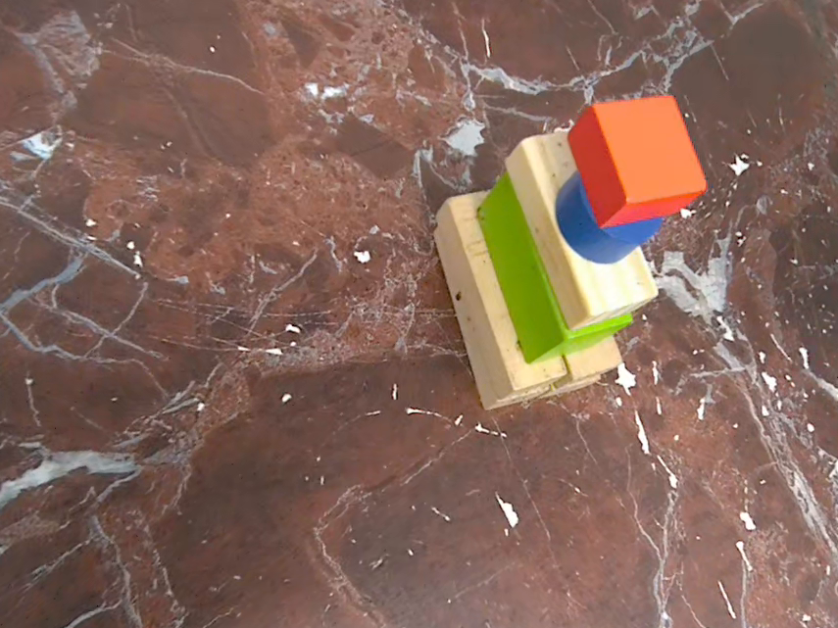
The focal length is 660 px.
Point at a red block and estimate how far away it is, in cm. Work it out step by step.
Position in the image: (633, 149)
Opposite edges: (582, 177), (689, 139)
Size in the image = sqrt((689 - 582)^2 + (177 - 139)^2) = 114 px
Physical size: about 3.3 cm
Distance = focal length * physical size / size in the image = 660 * 3.3 / 114 = 19.1 cm
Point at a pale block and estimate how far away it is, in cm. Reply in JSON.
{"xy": [600, 291], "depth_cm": 21.2}
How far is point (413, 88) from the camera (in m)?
0.299
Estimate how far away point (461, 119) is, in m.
0.303
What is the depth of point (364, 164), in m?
0.282
